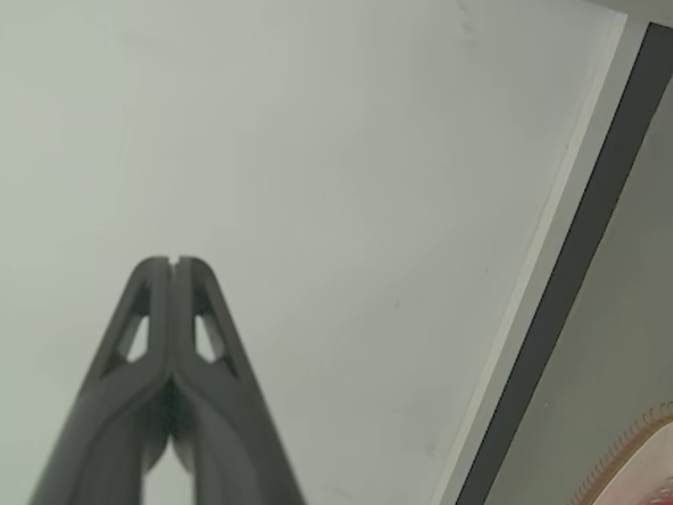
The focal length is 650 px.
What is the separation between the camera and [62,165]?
53.7 cm

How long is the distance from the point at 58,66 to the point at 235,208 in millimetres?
206

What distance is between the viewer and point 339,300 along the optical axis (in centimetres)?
69.3

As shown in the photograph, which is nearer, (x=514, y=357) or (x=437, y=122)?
(x=437, y=122)

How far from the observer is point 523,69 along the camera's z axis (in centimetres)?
62.5

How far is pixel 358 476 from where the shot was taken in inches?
32.83

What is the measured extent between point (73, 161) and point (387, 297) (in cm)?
35.2

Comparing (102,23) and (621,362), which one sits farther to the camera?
(621,362)

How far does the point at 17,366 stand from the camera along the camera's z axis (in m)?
0.623

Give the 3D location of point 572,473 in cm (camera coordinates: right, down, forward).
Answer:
(24.6, 23.6, 76.5)

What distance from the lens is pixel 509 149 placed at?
0.661 meters

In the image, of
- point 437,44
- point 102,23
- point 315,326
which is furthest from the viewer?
point 315,326

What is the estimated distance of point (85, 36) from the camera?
49.2 cm

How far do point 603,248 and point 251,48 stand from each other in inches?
16.80

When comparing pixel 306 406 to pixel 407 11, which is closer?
pixel 407 11

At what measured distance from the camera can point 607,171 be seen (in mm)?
697

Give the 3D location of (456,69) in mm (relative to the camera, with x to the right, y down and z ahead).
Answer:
(102, -162, 605)

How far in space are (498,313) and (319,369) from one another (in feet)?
0.663

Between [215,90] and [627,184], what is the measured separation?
16.69 inches

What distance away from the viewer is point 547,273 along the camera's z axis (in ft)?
2.405

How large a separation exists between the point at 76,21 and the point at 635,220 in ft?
1.833

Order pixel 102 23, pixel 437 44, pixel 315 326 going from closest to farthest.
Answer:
pixel 102 23 < pixel 437 44 < pixel 315 326

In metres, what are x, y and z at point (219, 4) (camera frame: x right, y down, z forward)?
(-0.094, -0.203, 0.515)
